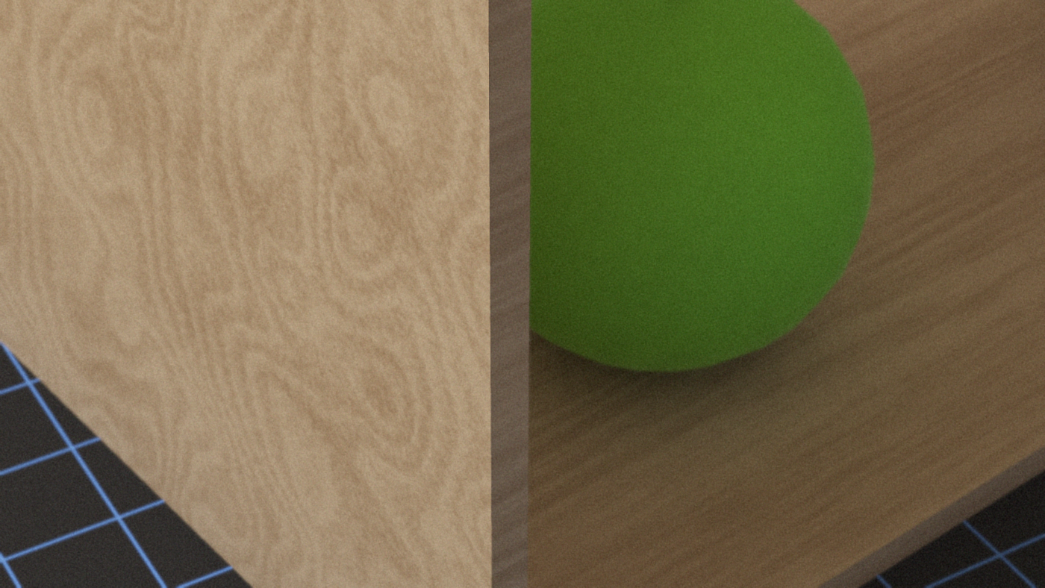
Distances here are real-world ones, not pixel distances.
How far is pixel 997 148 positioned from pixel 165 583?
204 mm

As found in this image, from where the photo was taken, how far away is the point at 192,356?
399 millimetres

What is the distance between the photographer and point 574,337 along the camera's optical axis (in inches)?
16.92

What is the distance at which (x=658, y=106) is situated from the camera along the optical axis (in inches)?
16.05

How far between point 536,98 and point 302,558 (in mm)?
88

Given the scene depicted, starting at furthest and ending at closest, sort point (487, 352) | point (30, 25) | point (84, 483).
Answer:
point (84, 483)
point (30, 25)
point (487, 352)

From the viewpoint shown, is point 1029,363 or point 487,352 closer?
point 487,352

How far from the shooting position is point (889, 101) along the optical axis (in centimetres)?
52.7

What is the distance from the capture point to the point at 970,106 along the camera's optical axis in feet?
1.723

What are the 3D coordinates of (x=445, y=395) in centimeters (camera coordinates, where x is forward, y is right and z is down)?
(33.4, -1.1, 1.4)

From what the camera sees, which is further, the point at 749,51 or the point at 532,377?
the point at 532,377

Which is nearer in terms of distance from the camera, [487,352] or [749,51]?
[487,352]

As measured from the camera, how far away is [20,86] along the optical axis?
41.2 cm

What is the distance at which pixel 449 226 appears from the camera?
1.034ft

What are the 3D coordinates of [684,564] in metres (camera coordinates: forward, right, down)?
(0.413, 0.028, 0.046)

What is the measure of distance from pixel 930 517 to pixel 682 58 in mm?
91

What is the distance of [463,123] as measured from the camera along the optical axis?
0.992 feet

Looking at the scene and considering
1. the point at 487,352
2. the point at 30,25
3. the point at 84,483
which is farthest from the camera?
the point at 84,483

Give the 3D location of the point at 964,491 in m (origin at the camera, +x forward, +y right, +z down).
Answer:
(0.428, 0.078, 0.035)

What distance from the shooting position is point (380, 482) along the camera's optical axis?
1.186 feet

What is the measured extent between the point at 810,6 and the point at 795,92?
0.484ft

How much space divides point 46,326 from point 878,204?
0.170 m

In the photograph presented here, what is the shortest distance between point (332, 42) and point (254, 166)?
3.8 cm
